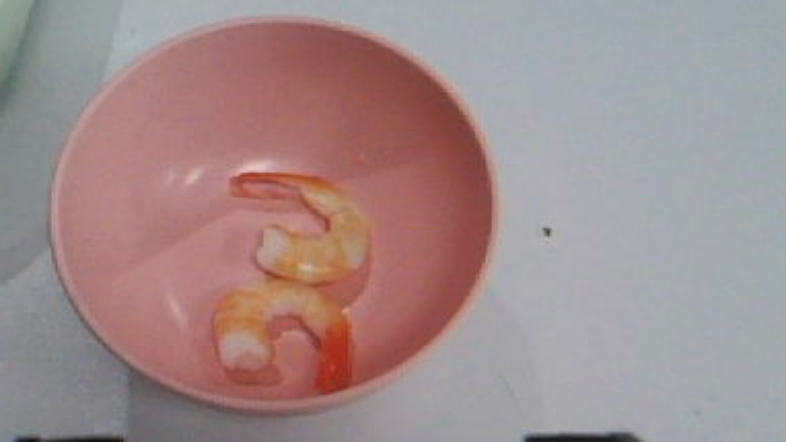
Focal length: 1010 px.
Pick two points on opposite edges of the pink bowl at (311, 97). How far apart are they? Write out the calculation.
Real size: about 13.2 cm
Edge pixels: (52, 215), (494, 215)
Size in the image = 494 - 52 = 442 px
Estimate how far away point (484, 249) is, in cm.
29.8
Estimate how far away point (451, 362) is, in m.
0.344
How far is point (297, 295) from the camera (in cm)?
33.8
